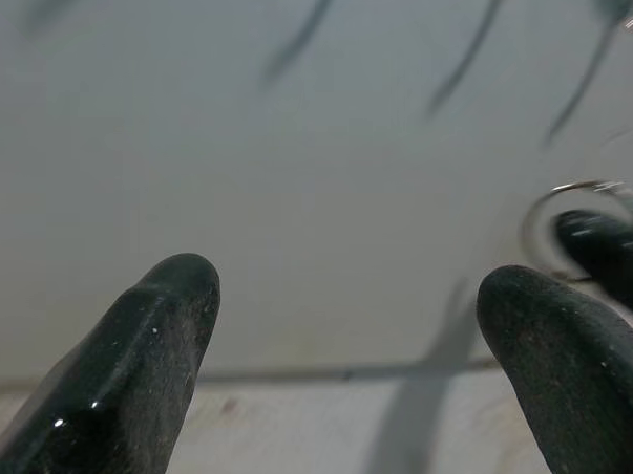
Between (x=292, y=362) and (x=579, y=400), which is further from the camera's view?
(x=292, y=362)

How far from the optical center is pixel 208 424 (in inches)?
6.30

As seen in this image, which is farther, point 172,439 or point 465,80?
point 465,80

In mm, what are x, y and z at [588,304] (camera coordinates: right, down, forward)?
(47, 12, 74)

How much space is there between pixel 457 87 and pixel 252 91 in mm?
69

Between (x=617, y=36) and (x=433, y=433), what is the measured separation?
185 millimetres

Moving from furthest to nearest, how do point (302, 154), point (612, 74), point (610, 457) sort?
point (612, 74), point (302, 154), point (610, 457)

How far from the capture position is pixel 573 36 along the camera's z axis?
0.151 m

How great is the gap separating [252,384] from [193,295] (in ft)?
0.294

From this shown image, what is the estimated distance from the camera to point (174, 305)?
0.073m

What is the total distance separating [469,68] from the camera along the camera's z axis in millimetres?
144

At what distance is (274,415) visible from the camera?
17.0 cm

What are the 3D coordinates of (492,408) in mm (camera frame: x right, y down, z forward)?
(89, 87, 214)

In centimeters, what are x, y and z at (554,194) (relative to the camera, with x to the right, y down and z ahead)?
(9.4, -1.7, 16.8)

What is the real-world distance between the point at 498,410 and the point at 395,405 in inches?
2.52

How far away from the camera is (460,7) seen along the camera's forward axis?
0.139 m

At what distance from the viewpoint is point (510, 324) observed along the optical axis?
0.088 m

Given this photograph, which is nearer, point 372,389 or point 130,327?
point 130,327

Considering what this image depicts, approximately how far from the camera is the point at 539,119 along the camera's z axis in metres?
0.157

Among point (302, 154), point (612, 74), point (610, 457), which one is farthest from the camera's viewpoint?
point (612, 74)

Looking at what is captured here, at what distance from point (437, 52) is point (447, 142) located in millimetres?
29

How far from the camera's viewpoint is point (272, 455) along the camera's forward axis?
0.176m

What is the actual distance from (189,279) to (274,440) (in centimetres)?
11.8
